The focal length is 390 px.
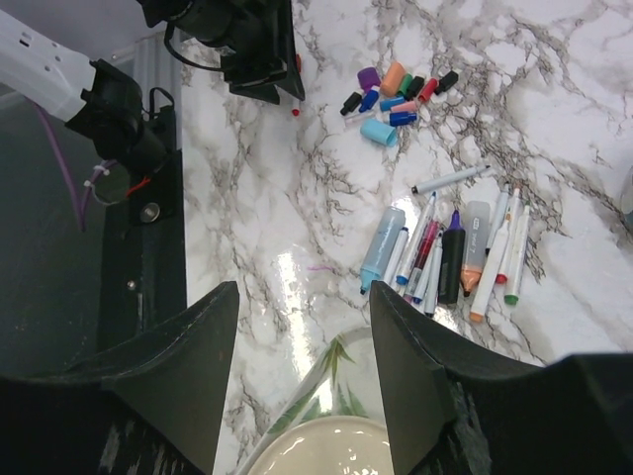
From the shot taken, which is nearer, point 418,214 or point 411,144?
point 418,214

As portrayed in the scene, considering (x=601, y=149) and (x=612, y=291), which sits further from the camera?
(x=601, y=149)

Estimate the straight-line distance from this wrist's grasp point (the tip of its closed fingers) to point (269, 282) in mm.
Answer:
303

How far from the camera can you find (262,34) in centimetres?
41.1

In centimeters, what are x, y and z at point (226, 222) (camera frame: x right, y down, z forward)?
(-11.9, -2.2, 49.5)

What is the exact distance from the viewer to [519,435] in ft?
0.15

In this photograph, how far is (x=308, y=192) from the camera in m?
0.48

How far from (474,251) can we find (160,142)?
431 millimetres

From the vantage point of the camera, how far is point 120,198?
0.56m

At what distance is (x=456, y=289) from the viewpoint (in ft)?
1.22

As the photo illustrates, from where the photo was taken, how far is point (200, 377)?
100 millimetres

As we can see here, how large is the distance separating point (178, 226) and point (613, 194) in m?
0.50

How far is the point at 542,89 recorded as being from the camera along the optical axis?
1.482 feet

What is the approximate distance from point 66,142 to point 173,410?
709mm

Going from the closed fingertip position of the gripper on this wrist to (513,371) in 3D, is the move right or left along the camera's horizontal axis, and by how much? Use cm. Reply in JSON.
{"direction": "right", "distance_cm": 3.9}

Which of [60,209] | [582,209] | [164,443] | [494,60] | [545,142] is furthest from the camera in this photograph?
[60,209]

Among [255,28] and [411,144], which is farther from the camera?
[411,144]

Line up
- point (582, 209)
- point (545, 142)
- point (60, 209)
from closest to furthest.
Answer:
point (582, 209) < point (545, 142) < point (60, 209)

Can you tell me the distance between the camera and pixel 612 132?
410 millimetres

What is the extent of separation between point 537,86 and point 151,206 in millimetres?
511

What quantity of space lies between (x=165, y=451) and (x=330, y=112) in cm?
49.3

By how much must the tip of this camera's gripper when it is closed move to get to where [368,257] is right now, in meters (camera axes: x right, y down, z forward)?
(0.058, 0.000, 0.266)

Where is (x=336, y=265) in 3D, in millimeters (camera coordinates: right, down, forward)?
(19, 29, 433)

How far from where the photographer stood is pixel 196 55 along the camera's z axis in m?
0.64

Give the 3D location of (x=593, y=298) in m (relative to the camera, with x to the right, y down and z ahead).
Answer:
(0.254, 0.054, 0.354)

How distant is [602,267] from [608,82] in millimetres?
223

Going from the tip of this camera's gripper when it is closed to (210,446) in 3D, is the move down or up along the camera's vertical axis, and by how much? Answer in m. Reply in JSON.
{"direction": "down", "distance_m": 0.039}
